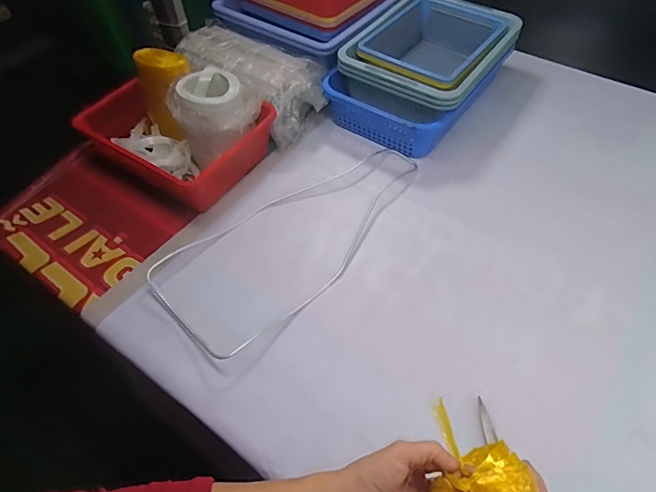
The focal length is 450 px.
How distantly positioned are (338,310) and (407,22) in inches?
33.45

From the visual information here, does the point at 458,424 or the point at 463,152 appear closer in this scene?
the point at 458,424

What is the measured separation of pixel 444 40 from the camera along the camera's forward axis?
1280mm

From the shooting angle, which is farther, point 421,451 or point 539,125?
point 539,125

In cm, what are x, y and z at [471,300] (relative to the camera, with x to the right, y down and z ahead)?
(25.4, 9.6, 79.4)

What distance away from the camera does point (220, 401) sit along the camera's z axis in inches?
27.26

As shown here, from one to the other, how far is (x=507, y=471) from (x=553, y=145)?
848 mm

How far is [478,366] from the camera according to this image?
73.2cm

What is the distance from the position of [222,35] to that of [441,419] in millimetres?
1037

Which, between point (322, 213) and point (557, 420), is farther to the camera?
point (322, 213)

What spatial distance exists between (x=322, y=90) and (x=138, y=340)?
637 millimetres

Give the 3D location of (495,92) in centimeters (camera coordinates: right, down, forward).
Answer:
(42.5, -39.1, 114.2)

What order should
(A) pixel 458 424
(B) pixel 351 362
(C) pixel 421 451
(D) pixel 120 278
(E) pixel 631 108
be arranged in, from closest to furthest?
(C) pixel 421 451 < (A) pixel 458 424 < (B) pixel 351 362 < (D) pixel 120 278 < (E) pixel 631 108

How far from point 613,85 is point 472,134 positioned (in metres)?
0.48

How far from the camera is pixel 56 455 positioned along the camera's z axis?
77.7 cm

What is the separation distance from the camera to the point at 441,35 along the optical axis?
49.96 inches

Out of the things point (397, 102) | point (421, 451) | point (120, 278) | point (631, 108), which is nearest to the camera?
point (421, 451)

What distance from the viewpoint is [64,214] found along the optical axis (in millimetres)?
920

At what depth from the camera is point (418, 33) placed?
4.109ft

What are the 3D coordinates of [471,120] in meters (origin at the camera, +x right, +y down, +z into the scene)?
(0.346, -0.302, 1.080)

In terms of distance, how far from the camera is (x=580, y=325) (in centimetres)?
75.4

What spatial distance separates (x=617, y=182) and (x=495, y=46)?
401 mm

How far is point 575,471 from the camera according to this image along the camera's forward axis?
2.061 feet
